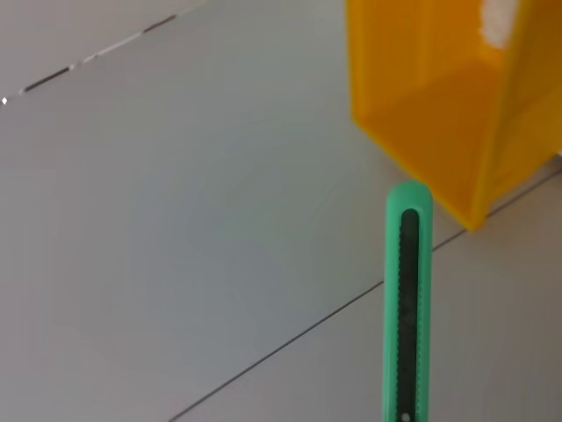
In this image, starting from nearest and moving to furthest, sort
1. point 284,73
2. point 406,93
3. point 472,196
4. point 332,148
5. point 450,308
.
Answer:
point 472,196, point 450,308, point 406,93, point 332,148, point 284,73

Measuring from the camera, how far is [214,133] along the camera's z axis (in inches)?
20.21

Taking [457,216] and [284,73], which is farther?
[284,73]

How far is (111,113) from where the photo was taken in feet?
1.808

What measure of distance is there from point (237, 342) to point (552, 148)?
25.6 cm

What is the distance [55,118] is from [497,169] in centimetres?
43.7

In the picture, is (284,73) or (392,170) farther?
(284,73)

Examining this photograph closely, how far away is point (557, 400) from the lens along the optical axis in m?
0.342

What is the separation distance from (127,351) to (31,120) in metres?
0.293

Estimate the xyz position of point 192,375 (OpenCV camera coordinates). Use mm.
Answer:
(-59, 117, 387)

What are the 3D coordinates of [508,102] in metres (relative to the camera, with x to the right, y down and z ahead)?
(0.118, -0.056, 0.273)

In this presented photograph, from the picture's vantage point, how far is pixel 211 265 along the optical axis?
0.434m

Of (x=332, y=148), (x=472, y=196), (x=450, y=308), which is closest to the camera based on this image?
(x=472, y=196)

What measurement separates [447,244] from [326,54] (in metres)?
0.248

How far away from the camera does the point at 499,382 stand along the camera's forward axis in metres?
0.354

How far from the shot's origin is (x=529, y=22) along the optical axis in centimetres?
23.6

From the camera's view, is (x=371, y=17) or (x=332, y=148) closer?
(x=371, y=17)

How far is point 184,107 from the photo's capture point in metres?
0.539

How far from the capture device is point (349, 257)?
1.375 ft

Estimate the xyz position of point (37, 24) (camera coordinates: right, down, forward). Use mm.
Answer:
(-241, -191, 548)

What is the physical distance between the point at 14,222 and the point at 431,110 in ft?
1.233

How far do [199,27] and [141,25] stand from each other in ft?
0.212

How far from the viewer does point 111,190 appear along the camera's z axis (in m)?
0.494
